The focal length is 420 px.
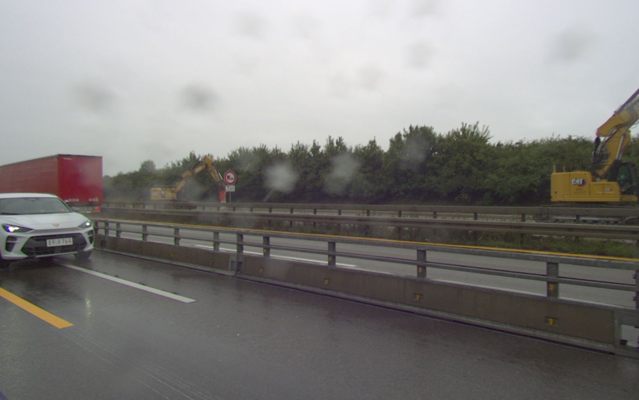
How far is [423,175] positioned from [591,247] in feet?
100

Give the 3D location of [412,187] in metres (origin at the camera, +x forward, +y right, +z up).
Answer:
(41.06, 9.22, 1.20)

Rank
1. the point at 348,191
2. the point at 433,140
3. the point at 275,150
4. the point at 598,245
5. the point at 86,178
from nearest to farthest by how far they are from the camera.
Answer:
the point at 598,245 < the point at 86,178 < the point at 433,140 < the point at 348,191 < the point at 275,150

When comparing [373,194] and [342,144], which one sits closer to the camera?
[373,194]

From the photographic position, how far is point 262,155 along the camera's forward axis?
189ft

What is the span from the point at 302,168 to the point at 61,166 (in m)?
29.5

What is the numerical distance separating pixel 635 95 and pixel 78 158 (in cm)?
3049

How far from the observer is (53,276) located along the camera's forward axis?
9430mm

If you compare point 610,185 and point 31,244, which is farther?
point 610,185

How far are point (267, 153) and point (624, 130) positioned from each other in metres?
43.9

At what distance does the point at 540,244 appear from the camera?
1169 cm

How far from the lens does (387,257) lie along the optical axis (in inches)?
390

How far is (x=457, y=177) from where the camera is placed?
1476 inches

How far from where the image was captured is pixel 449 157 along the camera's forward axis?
131 ft

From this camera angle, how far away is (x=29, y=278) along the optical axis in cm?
921

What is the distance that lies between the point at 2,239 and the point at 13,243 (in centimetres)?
24

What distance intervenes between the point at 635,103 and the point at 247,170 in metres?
45.1

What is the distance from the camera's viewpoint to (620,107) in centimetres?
2102

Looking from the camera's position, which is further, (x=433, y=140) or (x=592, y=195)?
(x=433, y=140)

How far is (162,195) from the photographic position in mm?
48246

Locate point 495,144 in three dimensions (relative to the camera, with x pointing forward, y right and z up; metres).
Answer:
(37.25, 15.85, 4.83)

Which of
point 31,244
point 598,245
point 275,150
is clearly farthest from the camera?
point 275,150

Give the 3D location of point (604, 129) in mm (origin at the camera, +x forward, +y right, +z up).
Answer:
(21469, 14836, 3584)
